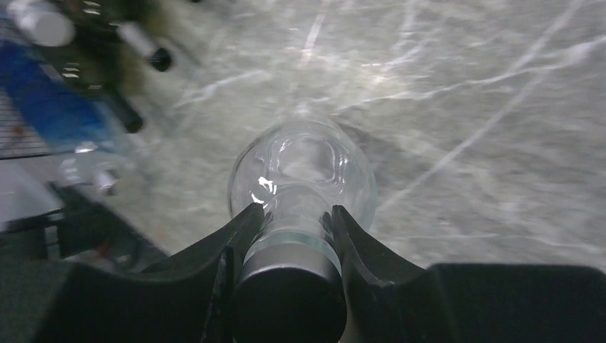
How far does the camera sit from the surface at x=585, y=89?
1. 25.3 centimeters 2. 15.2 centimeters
1. 25.3 centimeters
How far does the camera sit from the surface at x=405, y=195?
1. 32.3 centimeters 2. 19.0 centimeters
1. 32.3 centimeters
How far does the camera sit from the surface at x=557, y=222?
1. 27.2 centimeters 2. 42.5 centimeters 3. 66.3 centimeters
1. 27.2 centimeters
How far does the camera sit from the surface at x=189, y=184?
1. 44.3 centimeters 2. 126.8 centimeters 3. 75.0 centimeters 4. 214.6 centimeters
1. 44.3 centimeters
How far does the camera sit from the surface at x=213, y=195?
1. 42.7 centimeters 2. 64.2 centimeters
1. 42.7 centimeters
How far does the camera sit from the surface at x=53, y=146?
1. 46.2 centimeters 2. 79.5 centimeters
1. 46.2 centimeters
